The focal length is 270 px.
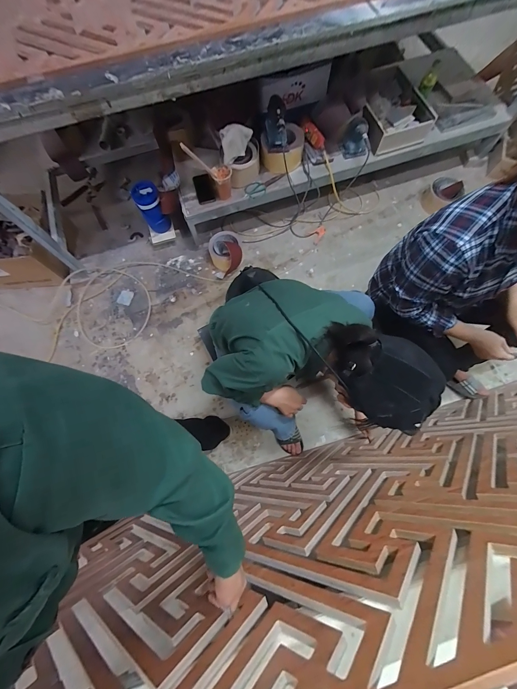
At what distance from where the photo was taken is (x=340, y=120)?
1.326 meters

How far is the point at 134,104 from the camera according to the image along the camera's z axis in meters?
0.829

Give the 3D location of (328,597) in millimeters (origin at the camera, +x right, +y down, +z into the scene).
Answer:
(115, 415, 439)

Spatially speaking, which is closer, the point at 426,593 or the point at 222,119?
the point at 426,593

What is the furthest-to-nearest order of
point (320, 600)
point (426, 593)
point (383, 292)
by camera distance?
point (383, 292) > point (320, 600) > point (426, 593)

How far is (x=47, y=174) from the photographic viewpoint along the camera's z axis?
1534 mm

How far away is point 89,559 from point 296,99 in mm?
1948

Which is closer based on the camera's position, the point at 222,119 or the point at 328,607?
the point at 328,607

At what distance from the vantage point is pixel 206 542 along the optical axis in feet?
1.268

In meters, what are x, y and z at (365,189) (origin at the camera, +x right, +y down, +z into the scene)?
(0.625, -0.909, 1.572)

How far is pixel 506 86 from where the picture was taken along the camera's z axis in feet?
5.060

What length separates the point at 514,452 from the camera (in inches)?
27.32

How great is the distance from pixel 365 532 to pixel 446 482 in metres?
0.257

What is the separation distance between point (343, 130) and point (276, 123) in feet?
1.213

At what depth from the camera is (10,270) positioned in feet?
4.581

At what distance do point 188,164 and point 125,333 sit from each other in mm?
924

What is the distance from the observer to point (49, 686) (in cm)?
43.7

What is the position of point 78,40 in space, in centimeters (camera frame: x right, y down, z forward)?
(-53.2, -89.9, 79.4)

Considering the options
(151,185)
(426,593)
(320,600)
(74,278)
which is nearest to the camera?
(426,593)

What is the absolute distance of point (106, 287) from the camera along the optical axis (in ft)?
5.023

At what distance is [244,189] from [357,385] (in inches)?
45.45

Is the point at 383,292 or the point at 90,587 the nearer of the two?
the point at 90,587

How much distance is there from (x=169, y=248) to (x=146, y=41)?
34.40 inches
